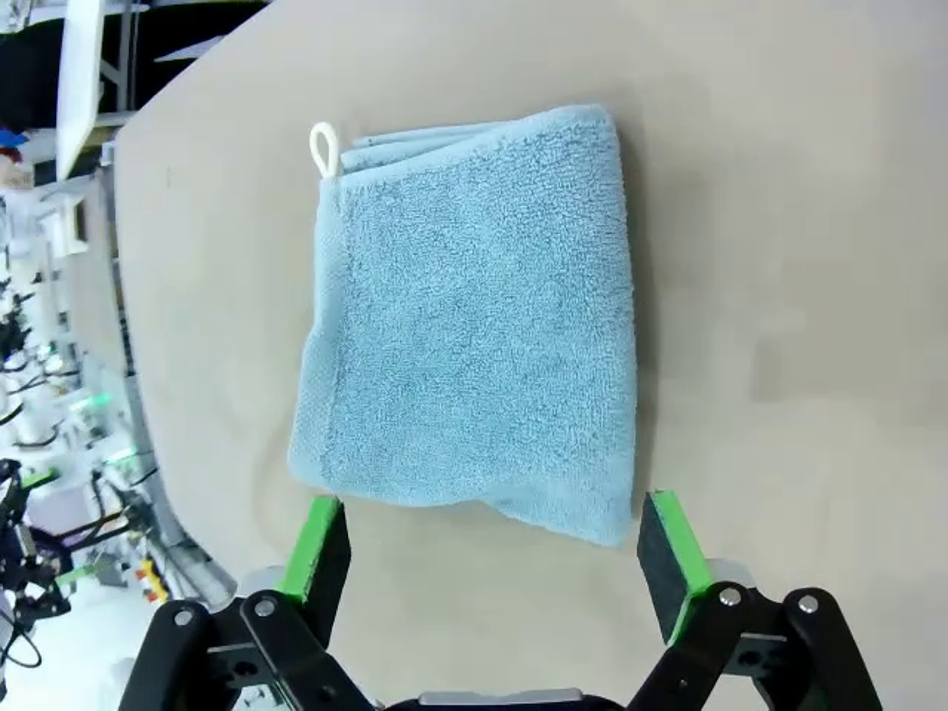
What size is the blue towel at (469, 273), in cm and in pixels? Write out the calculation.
Physical span ≈ 17.6 cm
Edge pixels: (459, 501), (476, 126)
Span in the image = √((476 - 459)² + (501 - 126)²) = 375 px
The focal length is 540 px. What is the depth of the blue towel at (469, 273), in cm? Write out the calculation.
Depth = focal length × physical span / span in the image = 540 × 17.6 / 375 = 25.3 cm
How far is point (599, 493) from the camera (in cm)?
21.5
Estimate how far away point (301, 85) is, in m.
0.299
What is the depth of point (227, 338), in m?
0.434
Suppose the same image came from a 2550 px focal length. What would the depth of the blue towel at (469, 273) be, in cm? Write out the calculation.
Depth = focal length × physical span / span in the image = 2550 × 17.6 / 375 = 119.7 cm
